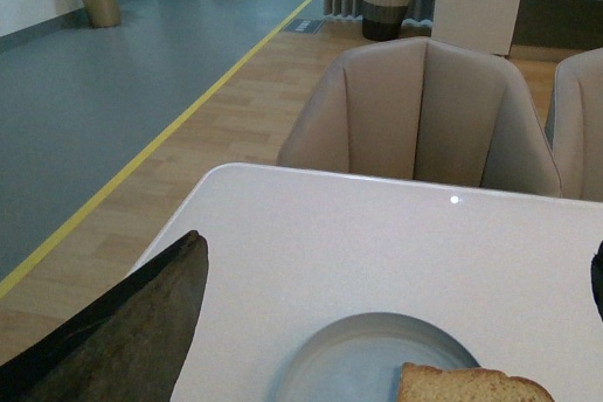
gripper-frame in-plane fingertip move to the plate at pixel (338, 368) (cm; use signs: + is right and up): [-2.5, -35.1]
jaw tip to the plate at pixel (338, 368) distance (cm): 41.4
